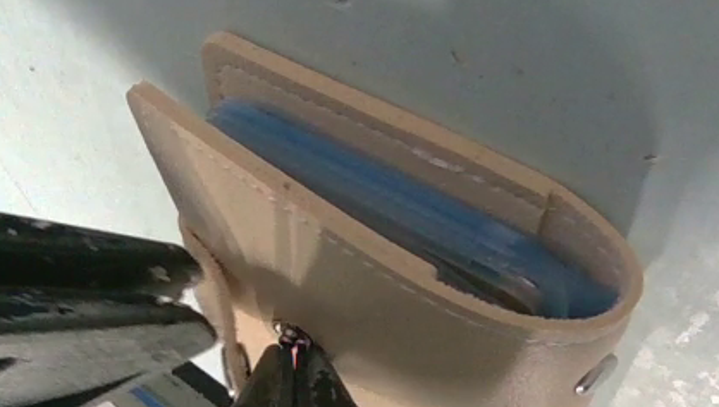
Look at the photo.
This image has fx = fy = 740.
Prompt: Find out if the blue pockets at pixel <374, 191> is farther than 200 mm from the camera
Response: Nope.

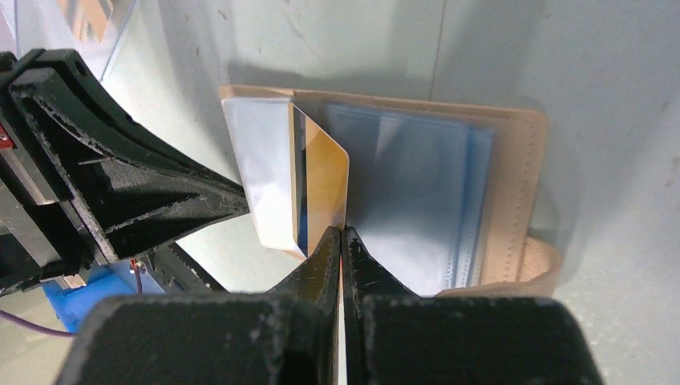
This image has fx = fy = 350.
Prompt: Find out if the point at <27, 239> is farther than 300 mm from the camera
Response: Nope.

